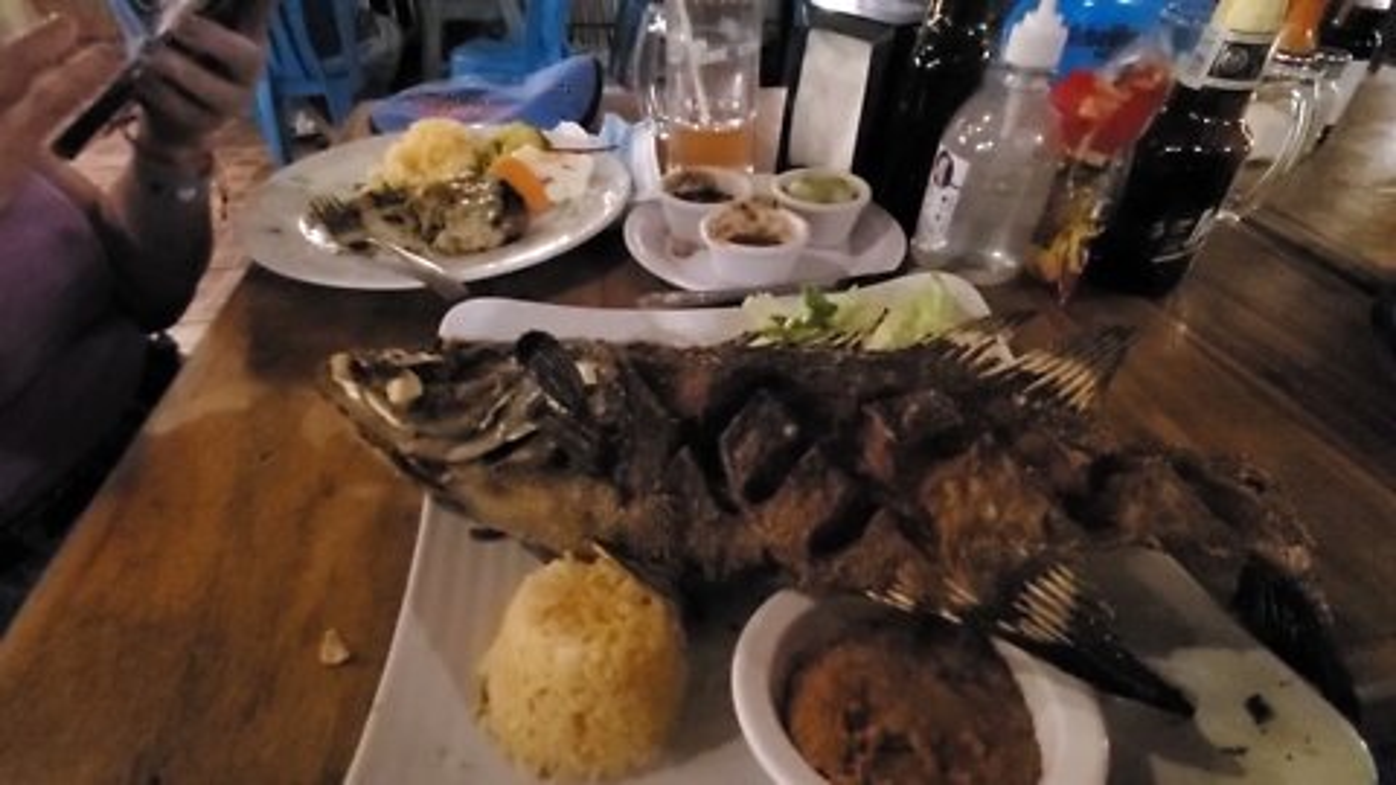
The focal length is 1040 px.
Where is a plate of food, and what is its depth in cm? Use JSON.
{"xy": [437, 204], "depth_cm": 68.9}
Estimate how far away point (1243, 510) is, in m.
0.430
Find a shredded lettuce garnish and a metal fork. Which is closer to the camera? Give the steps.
Shredded lettuce garnish: at (853, 318), depth: about 60.8 cm
Metal fork: at (356, 236), depth: about 67.2 cm
Comparison: 60.8 < 67.2
Closer to the camera: shredded lettuce garnish
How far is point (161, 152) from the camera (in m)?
0.650
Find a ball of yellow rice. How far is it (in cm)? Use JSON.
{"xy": [428, 155], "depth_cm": 73.1}
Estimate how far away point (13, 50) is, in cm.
54.3
